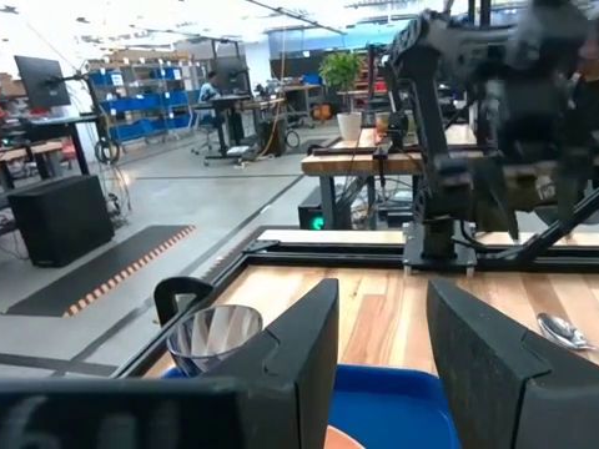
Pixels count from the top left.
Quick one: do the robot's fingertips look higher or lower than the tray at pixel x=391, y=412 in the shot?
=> Higher.
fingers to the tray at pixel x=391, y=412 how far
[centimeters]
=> 37.3 cm.
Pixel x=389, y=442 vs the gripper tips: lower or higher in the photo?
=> Lower.
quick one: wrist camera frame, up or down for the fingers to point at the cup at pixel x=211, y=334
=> Down.
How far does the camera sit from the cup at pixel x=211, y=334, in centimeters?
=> 41.8 cm.
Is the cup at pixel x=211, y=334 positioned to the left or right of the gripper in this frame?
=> Left.
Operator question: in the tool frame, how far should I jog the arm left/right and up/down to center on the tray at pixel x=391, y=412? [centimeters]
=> 3.2 cm to the right, 28.0 cm down.
